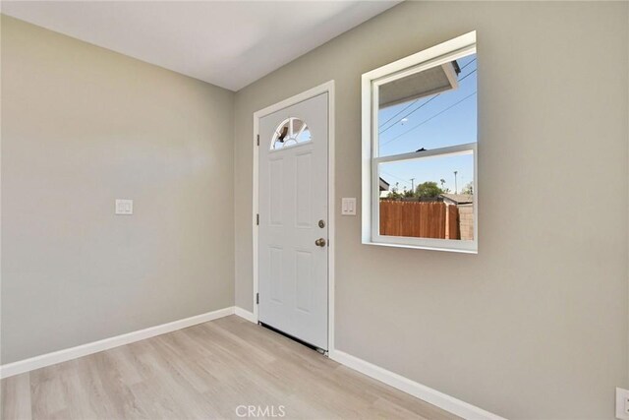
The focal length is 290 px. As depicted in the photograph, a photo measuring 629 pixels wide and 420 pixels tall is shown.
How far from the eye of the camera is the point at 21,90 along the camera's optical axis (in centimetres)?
205

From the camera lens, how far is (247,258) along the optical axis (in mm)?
3109

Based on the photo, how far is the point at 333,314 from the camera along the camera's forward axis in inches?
88.5

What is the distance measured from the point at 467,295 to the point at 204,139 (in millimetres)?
2731

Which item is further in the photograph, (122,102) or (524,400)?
(122,102)

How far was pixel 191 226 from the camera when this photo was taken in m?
2.94

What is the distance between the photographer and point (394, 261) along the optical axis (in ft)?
6.29

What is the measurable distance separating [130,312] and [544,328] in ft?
9.65

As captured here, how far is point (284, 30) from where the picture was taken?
2164 millimetres

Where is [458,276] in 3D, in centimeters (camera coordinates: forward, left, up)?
(165, -81, -38)

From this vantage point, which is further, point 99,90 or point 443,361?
point 99,90

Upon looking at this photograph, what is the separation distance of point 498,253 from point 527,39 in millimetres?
1068

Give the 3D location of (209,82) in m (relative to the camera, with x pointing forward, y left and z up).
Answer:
(3.05, 1.09, 1.33)

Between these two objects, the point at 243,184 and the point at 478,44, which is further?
the point at 243,184

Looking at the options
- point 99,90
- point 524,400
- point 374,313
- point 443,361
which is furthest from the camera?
point 99,90

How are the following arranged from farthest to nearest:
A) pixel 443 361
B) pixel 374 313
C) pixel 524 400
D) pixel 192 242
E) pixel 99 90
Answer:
1. pixel 192 242
2. pixel 99 90
3. pixel 374 313
4. pixel 443 361
5. pixel 524 400

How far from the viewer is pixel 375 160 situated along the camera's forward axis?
82.9 inches

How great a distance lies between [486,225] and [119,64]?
3039 millimetres

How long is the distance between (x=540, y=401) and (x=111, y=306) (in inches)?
116

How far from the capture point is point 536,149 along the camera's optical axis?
4.63 feet

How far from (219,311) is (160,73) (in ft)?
7.96

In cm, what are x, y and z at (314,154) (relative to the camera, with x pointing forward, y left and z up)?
(239, 0, 45)

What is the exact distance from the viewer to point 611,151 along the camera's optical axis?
1.23 meters
